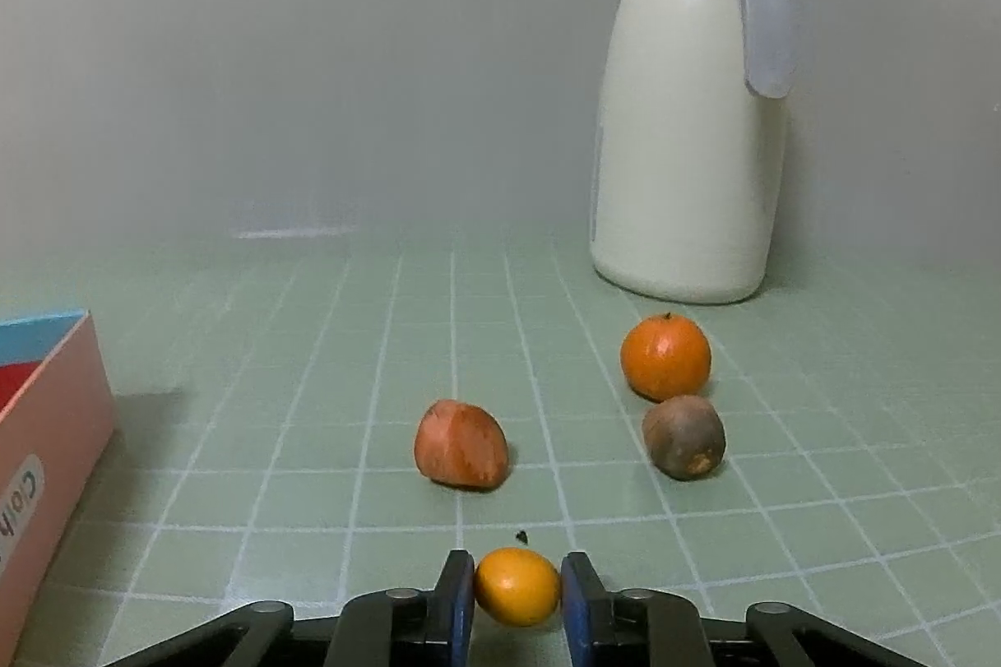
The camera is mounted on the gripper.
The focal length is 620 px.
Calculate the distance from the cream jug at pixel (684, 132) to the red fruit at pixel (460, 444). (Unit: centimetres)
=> Around 24.5cm.
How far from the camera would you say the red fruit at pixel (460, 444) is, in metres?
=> It's roughly 0.208m from the lens.
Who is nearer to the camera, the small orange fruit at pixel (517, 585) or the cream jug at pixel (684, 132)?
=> It looks like the small orange fruit is nearer.
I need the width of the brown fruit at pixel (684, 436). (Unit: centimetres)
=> Maybe 3.1cm.
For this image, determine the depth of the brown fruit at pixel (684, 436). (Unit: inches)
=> It's about 8.5in away.
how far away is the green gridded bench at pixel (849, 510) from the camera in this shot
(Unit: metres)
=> 0.214m or so.
